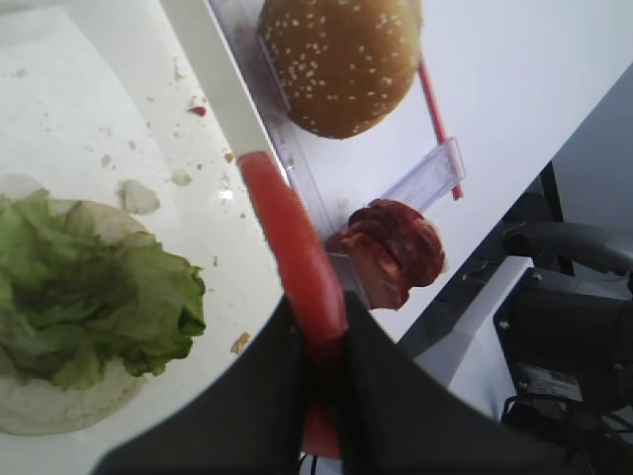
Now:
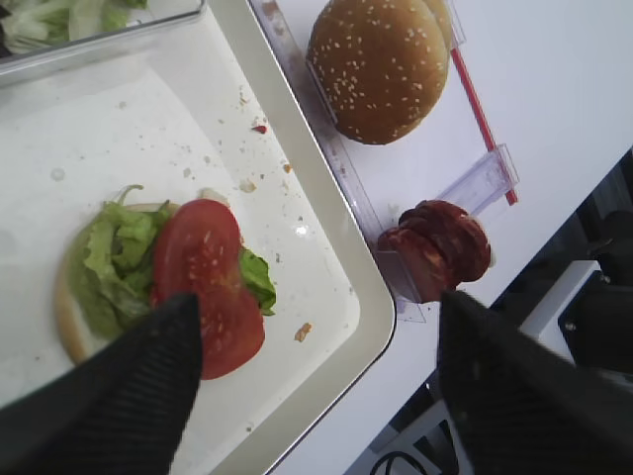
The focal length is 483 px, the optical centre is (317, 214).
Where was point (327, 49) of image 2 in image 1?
[283, 26]
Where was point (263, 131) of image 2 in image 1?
[202, 113]
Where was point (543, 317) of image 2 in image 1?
[479, 314]
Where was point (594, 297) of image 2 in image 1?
[528, 295]
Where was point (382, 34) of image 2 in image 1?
[349, 16]
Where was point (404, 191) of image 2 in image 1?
[354, 185]
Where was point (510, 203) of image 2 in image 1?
[455, 198]
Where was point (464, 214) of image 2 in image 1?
[420, 217]
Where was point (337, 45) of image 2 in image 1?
[296, 22]
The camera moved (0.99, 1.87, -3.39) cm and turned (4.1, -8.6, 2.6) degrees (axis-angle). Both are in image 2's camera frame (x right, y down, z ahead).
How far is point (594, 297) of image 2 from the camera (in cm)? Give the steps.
Match in image 1: (528, 295)
Lens distortion: small
Without the rotation = (528, 295) rotated by (-4.1, 8.6, -2.6) degrees = (630, 327)
Disparity in x = 630 - 594 = 36 px
Pixels from centre = 630 - 317 = 313 px
Depth = (focal length * move right - pixels from centre * move ahead) / disparity = (483 * 0.99 - 313 * (-3.39)) / 36 = (478.17 - (-1061.07)) / 36 = 1539.24 / 36 = 42.8 cm
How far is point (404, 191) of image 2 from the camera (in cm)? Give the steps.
Match in image 1: (354, 185)
Lens distortion: small
Without the rotation = (354, 185) rotated by (-4.1, 8.6, -2.6) degrees = (428, 216)
Disparity in y = 216 - 191 = 25 px
Pixels from centre = 216 - 214 = 2 px
Depth = (focal length * move down - pixels from centre * move ahead) / disparity = (483 * 1.87 - 2 * (-3.39)) / 25 = (903.21 - (-6.78)) / 25 = 909.99 / 25 = 36.4 cm
